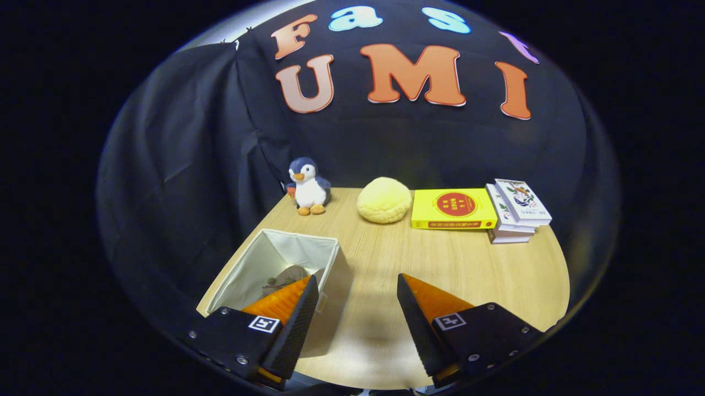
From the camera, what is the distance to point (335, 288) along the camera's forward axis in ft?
0.95

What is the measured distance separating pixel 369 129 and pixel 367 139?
5.2 centimetres

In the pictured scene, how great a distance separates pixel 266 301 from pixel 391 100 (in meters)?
0.70

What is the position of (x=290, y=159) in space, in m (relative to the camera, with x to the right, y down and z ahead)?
(-0.370, -0.294, 0.929)

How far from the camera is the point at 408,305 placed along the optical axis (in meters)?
0.10

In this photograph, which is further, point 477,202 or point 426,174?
point 426,174

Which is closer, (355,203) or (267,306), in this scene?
(267,306)

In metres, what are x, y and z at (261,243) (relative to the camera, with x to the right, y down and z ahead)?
(-0.209, 0.095, 0.348)

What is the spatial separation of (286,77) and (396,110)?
549 millimetres

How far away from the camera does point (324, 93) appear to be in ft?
1.98

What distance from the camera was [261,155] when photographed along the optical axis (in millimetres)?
871

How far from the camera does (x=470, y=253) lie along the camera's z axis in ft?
1.33

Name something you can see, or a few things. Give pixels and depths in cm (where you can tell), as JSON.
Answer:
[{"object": "storage box", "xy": [331, 258], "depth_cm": 28.0}, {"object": "wooden table", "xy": [474, 263], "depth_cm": 37.6}, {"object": "round yellow plush bun", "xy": [384, 199], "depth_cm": 51.5}, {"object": "brownish shoe", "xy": [287, 278]}, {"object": "yellow book", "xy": [451, 209], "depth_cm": 49.4}]

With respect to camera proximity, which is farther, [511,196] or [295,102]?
[295,102]

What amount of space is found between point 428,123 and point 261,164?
0.86m

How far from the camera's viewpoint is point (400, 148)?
2.190ft

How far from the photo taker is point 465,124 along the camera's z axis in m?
0.50

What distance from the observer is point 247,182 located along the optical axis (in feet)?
2.75
